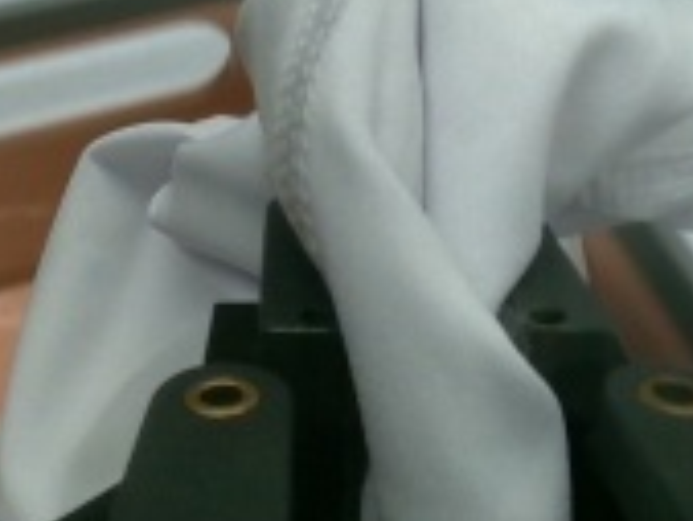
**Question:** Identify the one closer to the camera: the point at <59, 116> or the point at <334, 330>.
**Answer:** The point at <334, 330>.

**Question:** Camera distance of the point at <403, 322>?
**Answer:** Around 3.2 inches.

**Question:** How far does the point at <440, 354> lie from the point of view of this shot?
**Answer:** Around 3.1 inches.

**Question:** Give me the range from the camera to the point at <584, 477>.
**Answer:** Around 3.2 inches.

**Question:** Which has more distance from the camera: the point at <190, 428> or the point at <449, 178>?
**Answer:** The point at <449, 178>.

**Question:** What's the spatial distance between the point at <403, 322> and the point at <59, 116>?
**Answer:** Around 6.2 inches.

